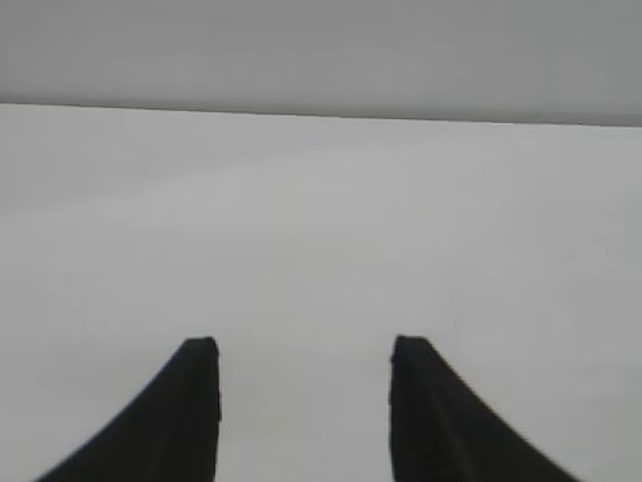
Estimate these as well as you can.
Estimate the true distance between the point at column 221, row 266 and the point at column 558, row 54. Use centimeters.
24.0 cm
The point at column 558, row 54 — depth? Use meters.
0.429 m
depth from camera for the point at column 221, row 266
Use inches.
15.5 in
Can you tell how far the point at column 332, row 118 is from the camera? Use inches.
18.4 in
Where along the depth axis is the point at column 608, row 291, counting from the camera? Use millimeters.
378 mm
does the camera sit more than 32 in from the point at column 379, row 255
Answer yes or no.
No
